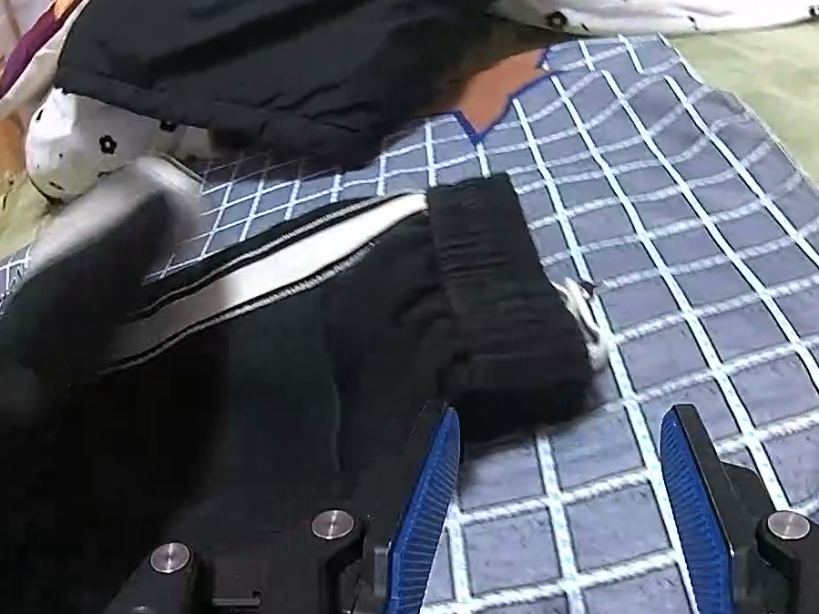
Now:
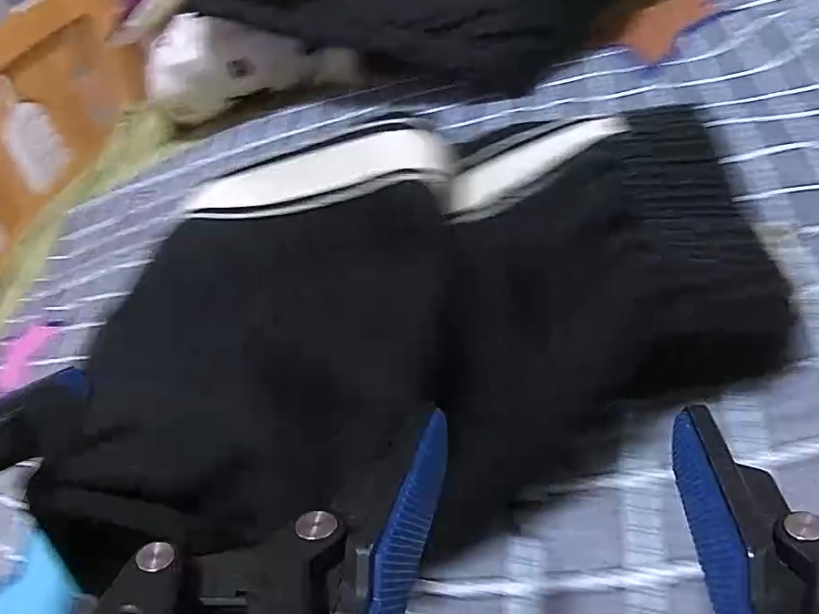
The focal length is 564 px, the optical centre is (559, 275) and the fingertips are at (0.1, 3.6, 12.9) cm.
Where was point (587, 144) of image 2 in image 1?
[396, 220]
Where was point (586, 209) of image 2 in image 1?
[394, 283]
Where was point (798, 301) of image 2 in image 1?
[604, 348]
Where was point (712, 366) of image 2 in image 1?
[517, 417]
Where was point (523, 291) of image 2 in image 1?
[341, 361]
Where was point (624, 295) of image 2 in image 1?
[430, 360]
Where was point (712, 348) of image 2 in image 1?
[507, 403]
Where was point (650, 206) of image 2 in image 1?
[454, 275]
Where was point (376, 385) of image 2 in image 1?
[225, 453]
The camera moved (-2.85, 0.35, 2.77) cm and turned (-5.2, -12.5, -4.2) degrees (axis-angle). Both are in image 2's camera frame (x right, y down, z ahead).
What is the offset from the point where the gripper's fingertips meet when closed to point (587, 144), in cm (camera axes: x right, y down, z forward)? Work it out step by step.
Match in image 1: (396, 220)
Lens distortion: too large to triangulate
Estimated depth ≈ 28.2 cm
Right of the camera ≈ 1.4 cm
Down from the camera ≈ -6.7 cm
From the fingertips = (right, down, depth) - fingertips = (1.4, -6.7, 28.2) - (0.1, 3.6, 12.9) = (1.3, -10.3, 15.3) cm
Between the fingers? no
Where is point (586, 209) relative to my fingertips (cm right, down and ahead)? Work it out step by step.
Match in image 1: (394, 283)
Lens distortion: small
Corrected for the turn = (394, 283) rotated by (5.2, 12.5, 4.2) degrees = (523, 225)
Parallax in x = 523 - 586 = -63 px
Pixels from centre = 523 - 559 = -36 px
Depth = (focal length × move right - pixels from centre × move ahead) / parallax = (564 × (-2.85) - (-36) × 2.77) / (-63) = (-1607.4 - (-99.72)) / (-63) = -1507.68 / (-63) = 23.9 cm
Right of the camera = (x - centre x) × depth / focal length = (586 - 559) × 23.9 / 564 = 1.1 cm
Down from the camera = (y - centre y) × depth / focal length = (209 - 275) × 23.9 / 564 = -2.8 cm
From the fingertips = (right, down, depth) - fingertips = (1.1, -2.8, 23.9) - (0.1, 3.6, 12.9) = (1.0, -6.4, 11.0) cm
Between the fingers? no
